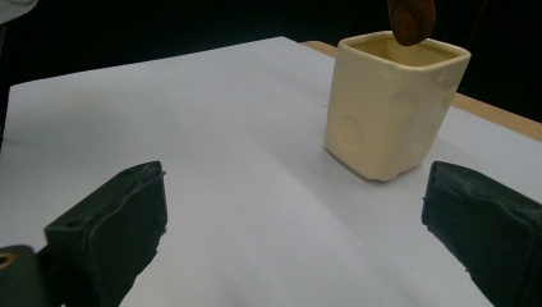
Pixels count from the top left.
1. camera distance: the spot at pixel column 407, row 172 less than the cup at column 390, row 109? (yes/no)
No
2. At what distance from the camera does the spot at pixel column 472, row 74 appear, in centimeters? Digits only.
157.1
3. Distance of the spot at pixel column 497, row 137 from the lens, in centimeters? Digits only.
31.5
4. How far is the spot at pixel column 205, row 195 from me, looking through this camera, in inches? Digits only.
9.5
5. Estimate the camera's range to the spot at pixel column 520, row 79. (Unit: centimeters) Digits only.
127.4
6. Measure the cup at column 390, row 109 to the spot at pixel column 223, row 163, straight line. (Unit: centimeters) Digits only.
15.8
